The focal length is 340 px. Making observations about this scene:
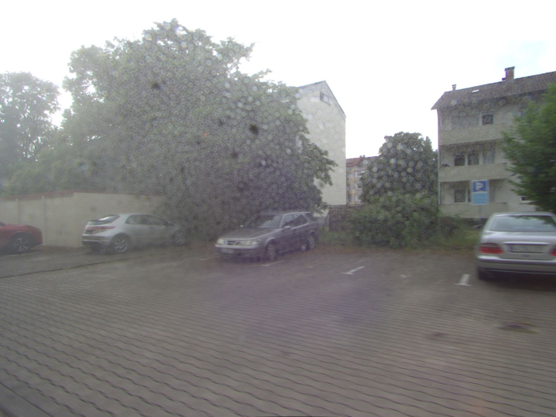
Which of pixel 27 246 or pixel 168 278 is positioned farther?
pixel 27 246

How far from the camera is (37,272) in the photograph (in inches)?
366

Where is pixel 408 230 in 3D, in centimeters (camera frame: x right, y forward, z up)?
(469, 1206, -78)

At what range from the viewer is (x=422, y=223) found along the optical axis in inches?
486

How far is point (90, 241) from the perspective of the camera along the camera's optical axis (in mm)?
12551

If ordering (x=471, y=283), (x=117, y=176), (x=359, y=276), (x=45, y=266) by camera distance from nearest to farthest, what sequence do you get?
(x=471, y=283) < (x=359, y=276) < (x=45, y=266) < (x=117, y=176)

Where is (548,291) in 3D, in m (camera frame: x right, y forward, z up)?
(5.00, 6.07, -1.47)

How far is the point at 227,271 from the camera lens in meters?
8.80

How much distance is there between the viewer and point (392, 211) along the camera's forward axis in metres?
12.7

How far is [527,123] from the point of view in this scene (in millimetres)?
9756

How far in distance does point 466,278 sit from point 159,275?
7.19 m

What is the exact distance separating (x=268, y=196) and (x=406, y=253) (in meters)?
6.29

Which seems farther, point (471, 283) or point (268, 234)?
point (268, 234)

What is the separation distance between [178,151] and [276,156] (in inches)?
184

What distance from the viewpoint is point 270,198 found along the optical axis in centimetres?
1493

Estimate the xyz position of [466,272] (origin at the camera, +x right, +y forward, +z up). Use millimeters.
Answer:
(4446, 7827, -1443)

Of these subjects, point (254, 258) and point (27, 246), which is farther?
point (27, 246)

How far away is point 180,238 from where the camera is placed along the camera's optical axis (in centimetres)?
1494

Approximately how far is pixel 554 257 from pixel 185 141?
1294cm

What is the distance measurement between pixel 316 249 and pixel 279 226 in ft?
7.69

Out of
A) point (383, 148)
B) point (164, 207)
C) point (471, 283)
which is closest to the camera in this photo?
point (471, 283)

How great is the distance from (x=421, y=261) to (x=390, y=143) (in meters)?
45.5

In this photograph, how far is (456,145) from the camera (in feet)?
86.3
